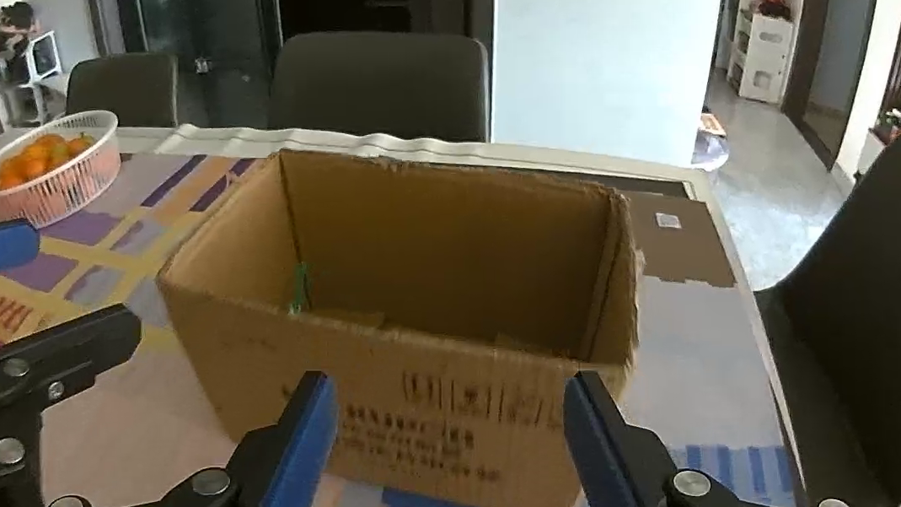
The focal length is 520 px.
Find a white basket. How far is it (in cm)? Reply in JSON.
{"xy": [61, 191], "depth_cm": 53.0}
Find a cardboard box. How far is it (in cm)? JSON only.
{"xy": [458, 291], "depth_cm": 36.4}
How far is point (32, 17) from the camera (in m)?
1.489
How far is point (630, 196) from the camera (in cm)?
57.5
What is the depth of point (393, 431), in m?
0.241
